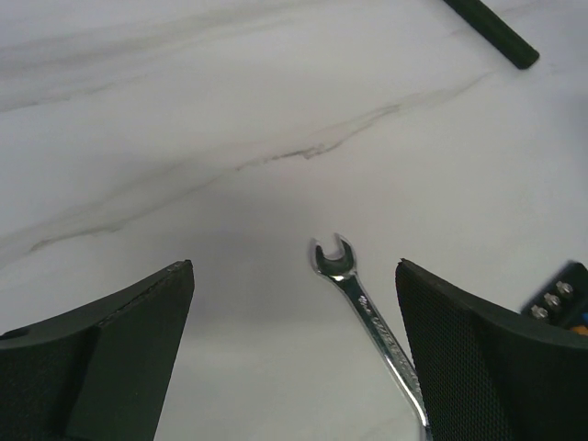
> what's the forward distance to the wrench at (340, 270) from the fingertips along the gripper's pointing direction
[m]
0.041 m in the pointing direction.
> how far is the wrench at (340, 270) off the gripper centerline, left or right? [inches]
For the wrench at (340, 270): 1.4 in to the right.
